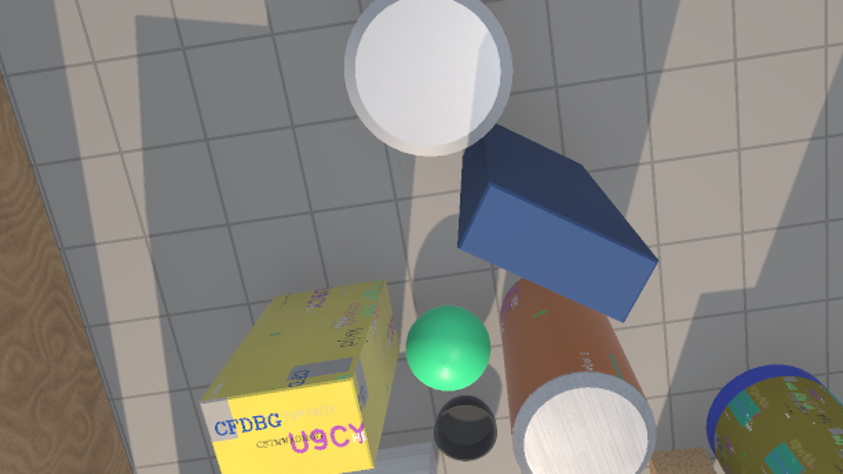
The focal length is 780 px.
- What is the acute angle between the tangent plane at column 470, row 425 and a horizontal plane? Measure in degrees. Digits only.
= 0
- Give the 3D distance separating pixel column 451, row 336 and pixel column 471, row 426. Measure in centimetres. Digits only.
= 8
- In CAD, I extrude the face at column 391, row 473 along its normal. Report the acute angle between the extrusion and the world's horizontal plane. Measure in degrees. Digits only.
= 0
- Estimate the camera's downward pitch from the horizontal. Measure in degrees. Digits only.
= 75
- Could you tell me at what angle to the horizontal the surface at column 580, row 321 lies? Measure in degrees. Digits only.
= 90
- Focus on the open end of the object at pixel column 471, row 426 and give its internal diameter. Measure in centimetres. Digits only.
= 3
